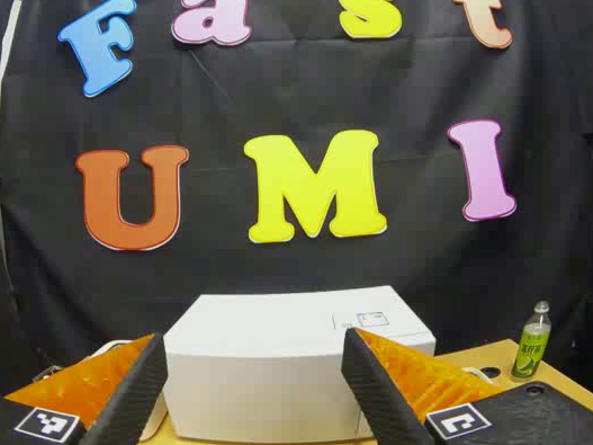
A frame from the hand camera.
**Question:** Check whether the distance from the camera to the green drink bottle exceeds 38 centimeters.
**Answer:** Yes.

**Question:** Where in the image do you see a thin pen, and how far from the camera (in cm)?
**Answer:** Not in view.

